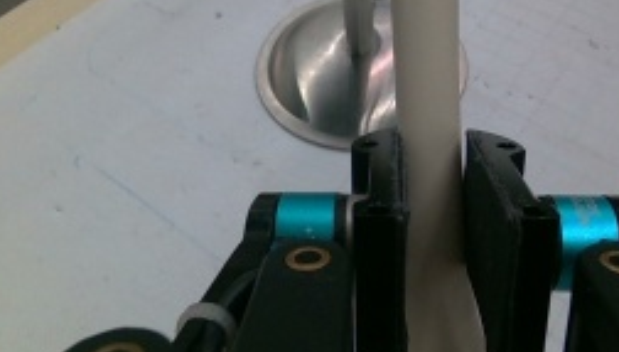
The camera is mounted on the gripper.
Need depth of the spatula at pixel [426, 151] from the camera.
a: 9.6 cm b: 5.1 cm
a
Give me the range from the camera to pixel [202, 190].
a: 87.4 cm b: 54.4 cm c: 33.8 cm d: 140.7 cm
c
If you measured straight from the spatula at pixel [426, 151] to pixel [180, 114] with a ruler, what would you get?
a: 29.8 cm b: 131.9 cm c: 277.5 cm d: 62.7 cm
a
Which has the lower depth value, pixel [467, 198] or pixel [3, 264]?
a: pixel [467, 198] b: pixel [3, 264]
a
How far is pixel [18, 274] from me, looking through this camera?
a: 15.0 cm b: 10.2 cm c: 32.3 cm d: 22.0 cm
c
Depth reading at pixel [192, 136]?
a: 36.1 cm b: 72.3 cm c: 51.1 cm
a
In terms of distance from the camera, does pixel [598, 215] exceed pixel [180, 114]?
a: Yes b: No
b
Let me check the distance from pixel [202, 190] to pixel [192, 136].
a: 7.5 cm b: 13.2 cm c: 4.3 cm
c
